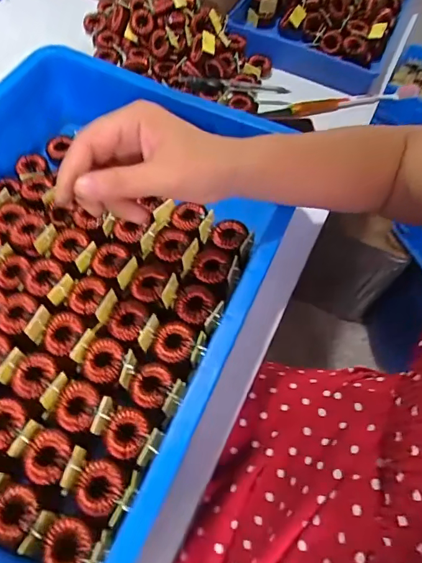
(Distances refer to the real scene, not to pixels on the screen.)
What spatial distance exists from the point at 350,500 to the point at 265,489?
109 mm

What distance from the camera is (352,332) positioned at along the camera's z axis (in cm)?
114.4

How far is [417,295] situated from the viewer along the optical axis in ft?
3.04

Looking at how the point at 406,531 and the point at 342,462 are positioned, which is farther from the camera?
the point at 342,462

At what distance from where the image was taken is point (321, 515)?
37.1cm

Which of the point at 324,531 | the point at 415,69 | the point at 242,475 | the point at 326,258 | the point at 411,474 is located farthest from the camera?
the point at 415,69

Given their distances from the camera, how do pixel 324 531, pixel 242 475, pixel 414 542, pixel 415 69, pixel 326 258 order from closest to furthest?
1. pixel 414 542
2. pixel 324 531
3. pixel 242 475
4. pixel 326 258
5. pixel 415 69

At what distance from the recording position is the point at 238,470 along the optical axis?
1.524ft

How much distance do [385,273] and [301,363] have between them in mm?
323

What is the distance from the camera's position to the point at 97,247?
381 millimetres

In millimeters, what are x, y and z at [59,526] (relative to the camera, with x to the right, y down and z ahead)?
(-100, 162, 281)

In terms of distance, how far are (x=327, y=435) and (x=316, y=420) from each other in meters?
0.02

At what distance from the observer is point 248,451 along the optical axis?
488mm

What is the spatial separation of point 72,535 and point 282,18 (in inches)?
25.89

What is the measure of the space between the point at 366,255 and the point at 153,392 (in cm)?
68.2

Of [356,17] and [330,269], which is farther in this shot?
[330,269]

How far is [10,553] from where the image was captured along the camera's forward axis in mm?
273

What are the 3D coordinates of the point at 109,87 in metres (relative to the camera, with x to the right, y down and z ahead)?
(-0.112, -0.214, 0.446)

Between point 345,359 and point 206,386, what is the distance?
0.90 m

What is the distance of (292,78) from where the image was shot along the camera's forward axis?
23.05 inches

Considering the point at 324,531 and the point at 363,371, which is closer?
the point at 324,531

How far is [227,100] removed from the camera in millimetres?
542

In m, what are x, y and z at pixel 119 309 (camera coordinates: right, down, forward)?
(-0.079, 0.024, 0.355)
